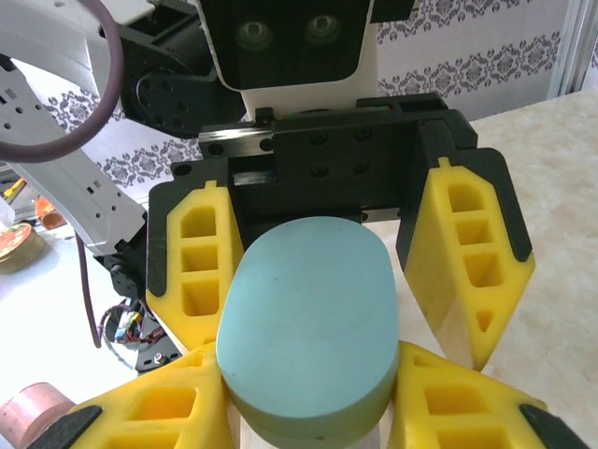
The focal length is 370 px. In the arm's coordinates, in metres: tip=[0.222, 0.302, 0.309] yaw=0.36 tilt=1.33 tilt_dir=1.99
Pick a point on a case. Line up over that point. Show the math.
Case: pixel (309, 318)
Going straight down, the gripper lands at: (301, 367)
Gap right in the picture ≈ 0.007 m
Gap up in the picture ≈ -0.001 m
Picture right, in the arm's axes = (cos(yaw), sin(yaw)) = (cos(0.36), sin(0.36)) = (0.936, 0.352)
Picture up, in the arm's axes = (-sin(yaw), cos(yaw)) = (-0.352, 0.936)
Move = gap right · picture right + gap up · picture up = 0.007 · (0.936, 0.352) + (-0.001) · (-0.352, 0.936) = (0.007, 0.002) m
Target = tip + move = (0.222, 0.302) + (0.007, 0.002) = (0.229, 0.304) m
Distance to move = √(0.007² + 0.002²) = 0.007 m
Lined up before moving (within 0.02 m)? 0.007 < 0.02, so yes
